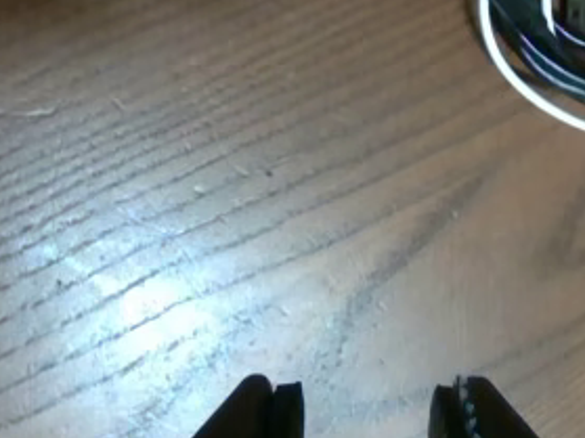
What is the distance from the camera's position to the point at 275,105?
179 millimetres

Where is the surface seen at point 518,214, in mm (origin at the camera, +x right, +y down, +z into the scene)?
(75, -1, 220)

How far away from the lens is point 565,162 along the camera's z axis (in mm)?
219

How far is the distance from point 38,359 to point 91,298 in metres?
0.020

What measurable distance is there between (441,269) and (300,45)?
0.086m

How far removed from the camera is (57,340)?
18.1 centimetres

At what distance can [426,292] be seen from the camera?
0.217m

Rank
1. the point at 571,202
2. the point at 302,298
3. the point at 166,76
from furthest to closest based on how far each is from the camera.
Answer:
1. the point at 571,202
2. the point at 302,298
3. the point at 166,76

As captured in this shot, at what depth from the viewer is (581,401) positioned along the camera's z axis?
26.2 cm

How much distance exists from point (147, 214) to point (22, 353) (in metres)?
0.046

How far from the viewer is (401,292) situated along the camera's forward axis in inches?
8.40

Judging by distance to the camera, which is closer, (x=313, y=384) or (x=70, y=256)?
(x=70, y=256)

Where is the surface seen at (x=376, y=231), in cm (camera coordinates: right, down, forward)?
(2.5, 0.4, 20.3)

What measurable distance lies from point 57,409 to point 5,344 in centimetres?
2.4

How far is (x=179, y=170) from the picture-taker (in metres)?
0.177

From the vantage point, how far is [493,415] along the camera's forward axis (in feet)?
0.257

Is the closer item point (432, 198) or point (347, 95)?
point (347, 95)

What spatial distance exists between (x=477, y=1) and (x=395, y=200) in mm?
63

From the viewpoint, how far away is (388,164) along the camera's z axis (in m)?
0.196

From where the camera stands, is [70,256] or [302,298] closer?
[70,256]

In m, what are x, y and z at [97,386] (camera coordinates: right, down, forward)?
(-0.051, 0.044, 0.189)

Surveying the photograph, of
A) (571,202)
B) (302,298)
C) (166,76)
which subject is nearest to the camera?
(166,76)

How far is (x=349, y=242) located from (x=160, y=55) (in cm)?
7.5
